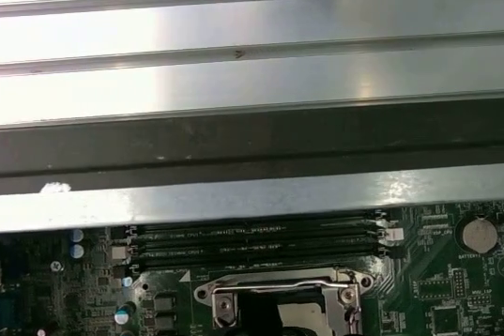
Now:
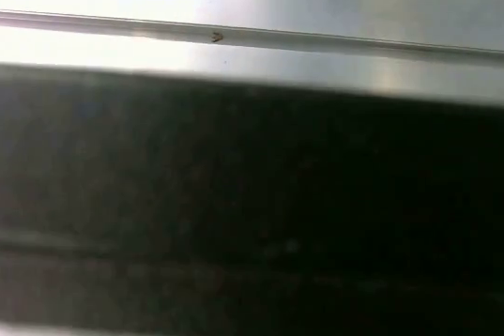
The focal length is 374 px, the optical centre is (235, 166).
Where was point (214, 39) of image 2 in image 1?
[237, 56]
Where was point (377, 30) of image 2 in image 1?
[365, 31]
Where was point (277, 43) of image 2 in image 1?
[287, 52]
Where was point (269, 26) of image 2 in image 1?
[279, 40]
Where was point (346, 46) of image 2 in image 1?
[342, 47]
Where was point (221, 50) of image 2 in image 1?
[243, 64]
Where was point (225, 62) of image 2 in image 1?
[248, 73]
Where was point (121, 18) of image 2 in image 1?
[160, 50]
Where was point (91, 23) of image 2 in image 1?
[136, 58]
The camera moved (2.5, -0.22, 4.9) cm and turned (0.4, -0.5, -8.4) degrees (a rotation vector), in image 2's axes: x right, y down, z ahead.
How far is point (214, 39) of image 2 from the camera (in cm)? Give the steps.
Match in image 1: (237, 56)
Lens distortion: small
Without the rotation = (237, 56) rotated by (-0.4, 0.5, 8.4) degrees = (256, 60)
Disparity in x = 256 - 214 = 42 px
Pixels from centre = 256 - 235 = 21 px
Depth = (focal length * move right - pixels from centre * move ahead) / disparity = (374 * 2.5 - 21 * 4.9) / 42 = (935 - 102.9) / 42 = 832.1 / 42 = 19.8 cm
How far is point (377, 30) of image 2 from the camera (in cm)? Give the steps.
Match in image 1: (365, 31)
Lens distortion: small
Without the rotation = (365, 31) rotated by (-0.4, 0.5, 8.4) degrees = (387, 54)
Disparity in y = 54 - 30 = 24 px
Pixels from centre = 54 - 166 = -112 px
Depth = (focal length * move down - pixels from centre * move ahead) / disparity = (374 * (-0.22) - (-112) * 4.9) / 24 = (-82.28 - (-548.8)) / 24 = 466.52 / 24 = 19.4 cm
